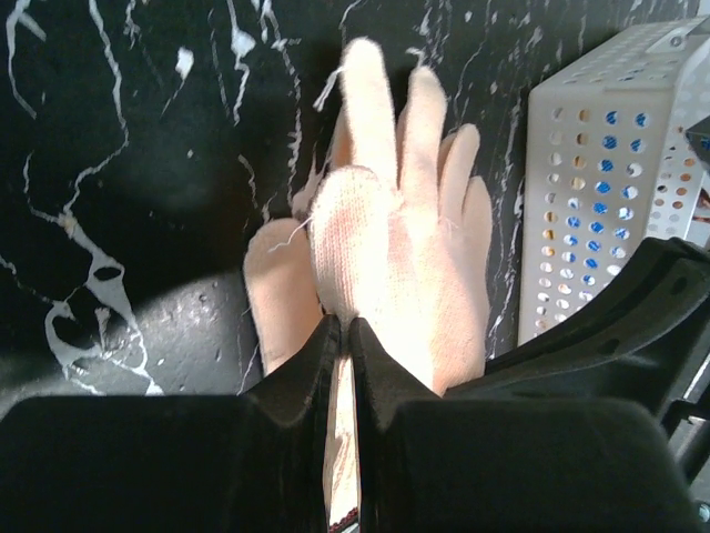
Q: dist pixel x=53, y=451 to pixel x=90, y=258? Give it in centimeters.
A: Around 10.7 centimeters.
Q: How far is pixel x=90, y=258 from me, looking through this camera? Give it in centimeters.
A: Around 12.4 centimeters.
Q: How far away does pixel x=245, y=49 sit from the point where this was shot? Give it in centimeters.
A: Around 13.9 centimeters.
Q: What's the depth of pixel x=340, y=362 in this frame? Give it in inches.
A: Around 5.3 inches.
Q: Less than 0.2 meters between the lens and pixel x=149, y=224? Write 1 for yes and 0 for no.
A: 1
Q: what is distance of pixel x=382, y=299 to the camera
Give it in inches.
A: Around 6.1 inches.
